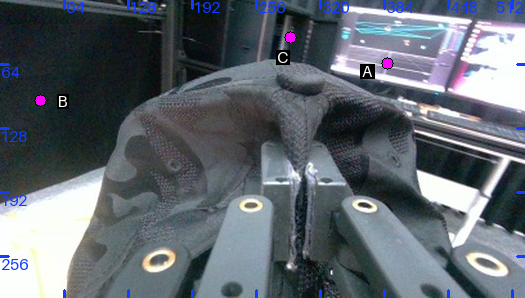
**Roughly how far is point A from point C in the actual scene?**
It comes to 83 centimeters.

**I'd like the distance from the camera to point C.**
Depth: 205 centimeters.

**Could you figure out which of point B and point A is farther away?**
Point A is the farther one.

